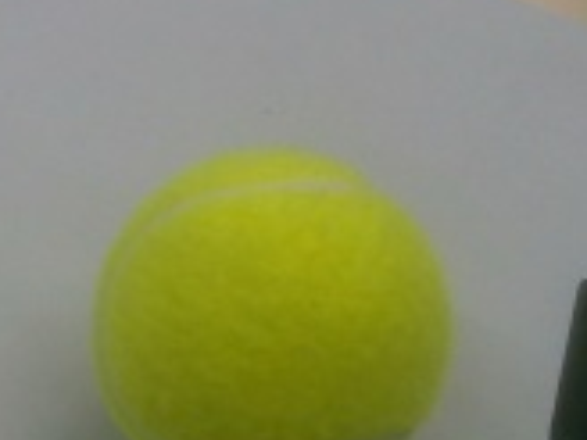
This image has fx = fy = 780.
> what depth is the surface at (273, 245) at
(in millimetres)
Roughly 129 millimetres
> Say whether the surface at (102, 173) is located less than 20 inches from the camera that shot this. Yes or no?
Yes
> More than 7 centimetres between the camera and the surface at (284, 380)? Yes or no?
Yes
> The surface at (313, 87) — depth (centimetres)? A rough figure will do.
Roughly 27 centimetres
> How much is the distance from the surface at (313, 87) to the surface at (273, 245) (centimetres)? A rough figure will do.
Roughly 15 centimetres
